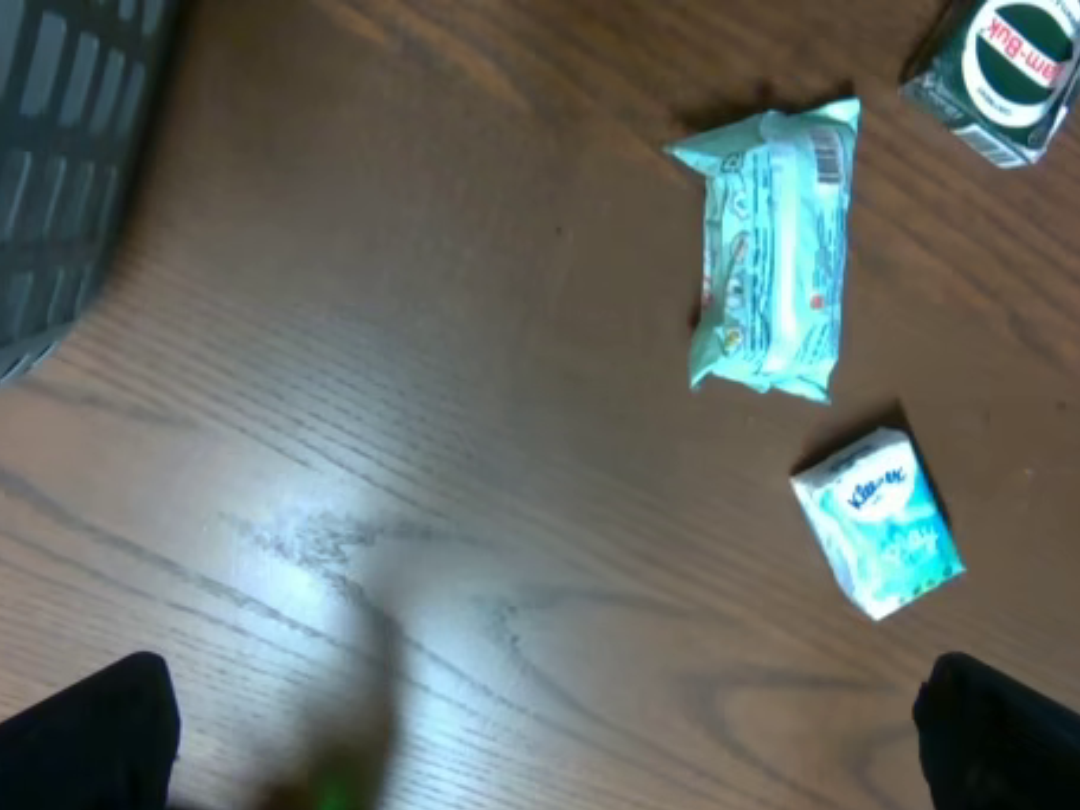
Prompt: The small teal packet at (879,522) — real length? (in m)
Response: I'd put the small teal packet at (879,522) at 0.076 meters.

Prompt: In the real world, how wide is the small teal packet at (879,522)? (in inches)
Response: Best guess: 2.1 inches.

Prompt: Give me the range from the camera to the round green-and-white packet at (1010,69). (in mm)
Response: About 307 millimeters from the camera.

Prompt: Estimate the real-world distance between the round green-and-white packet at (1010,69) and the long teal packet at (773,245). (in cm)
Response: Around 12.0 centimeters.

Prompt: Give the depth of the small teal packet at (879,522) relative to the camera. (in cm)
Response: Estimated at 34.1 centimeters.

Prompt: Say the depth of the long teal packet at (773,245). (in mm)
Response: 307 millimeters.

